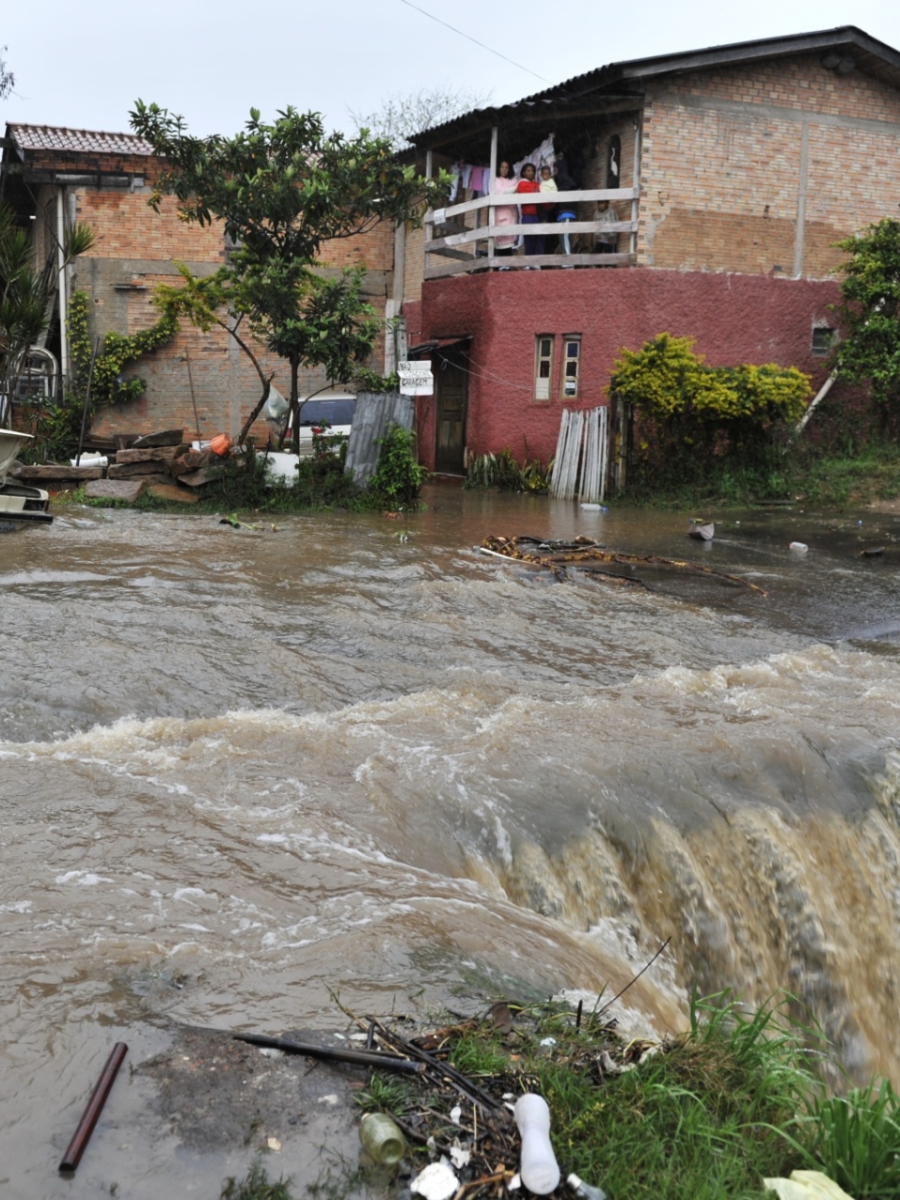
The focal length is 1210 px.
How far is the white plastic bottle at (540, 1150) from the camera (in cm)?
300.8
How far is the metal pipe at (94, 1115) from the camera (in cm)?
311.2
